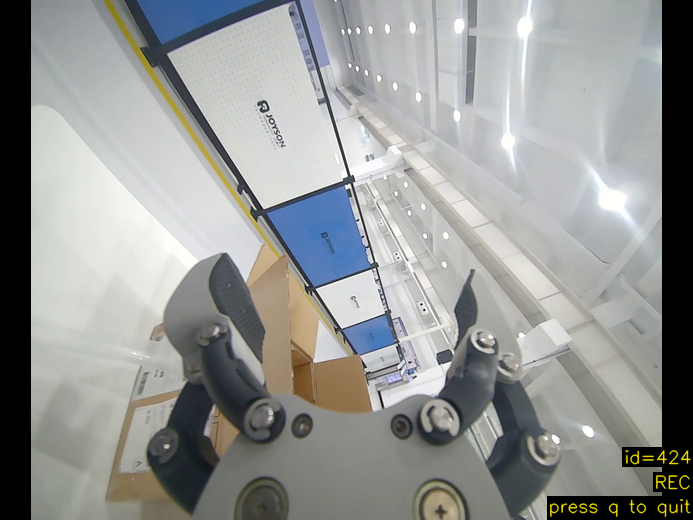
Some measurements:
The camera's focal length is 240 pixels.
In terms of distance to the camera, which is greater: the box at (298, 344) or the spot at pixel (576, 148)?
From the camera's viewpoint, the farther of the box at (298, 344) and the spot at pixel (576, 148) is the spot at pixel (576, 148).

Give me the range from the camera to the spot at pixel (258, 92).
The range from the camera to the spot at pixel (258, 92) is 1.91 m.

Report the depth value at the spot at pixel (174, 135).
The spot at pixel (174, 135) has a depth from the camera of 1.70 m.

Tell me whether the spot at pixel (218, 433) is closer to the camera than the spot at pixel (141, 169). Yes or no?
yes

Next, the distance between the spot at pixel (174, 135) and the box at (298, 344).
The segment joining the spot at pixel (174, 135) and the box at (298, 344) has a length of 1.99 m.

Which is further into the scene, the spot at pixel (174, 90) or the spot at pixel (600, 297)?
Of the spot at pixel (174, 90) and the spot at pixel (600, 297), the more distant from the viewpoint is the spot at pixel (600, 297).

